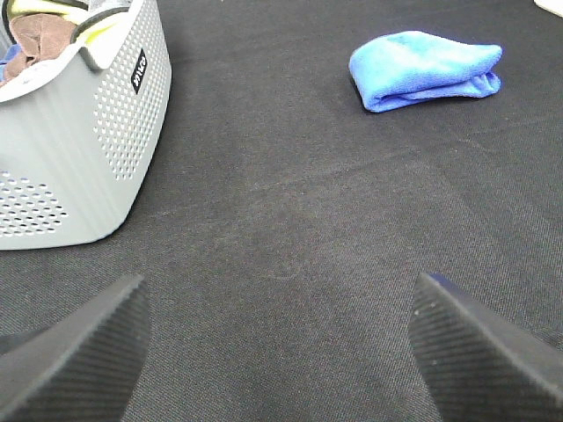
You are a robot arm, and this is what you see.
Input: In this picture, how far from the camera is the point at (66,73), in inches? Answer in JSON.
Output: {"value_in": 13.1}
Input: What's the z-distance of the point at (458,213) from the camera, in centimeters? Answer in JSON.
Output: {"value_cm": 44.7}
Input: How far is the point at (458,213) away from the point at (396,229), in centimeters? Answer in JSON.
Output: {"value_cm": 6.9}
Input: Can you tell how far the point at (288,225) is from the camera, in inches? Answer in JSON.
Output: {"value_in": 17.6}
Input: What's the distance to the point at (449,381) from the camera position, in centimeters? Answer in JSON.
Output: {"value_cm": 9.9}
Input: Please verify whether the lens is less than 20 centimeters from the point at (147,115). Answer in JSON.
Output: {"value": false}
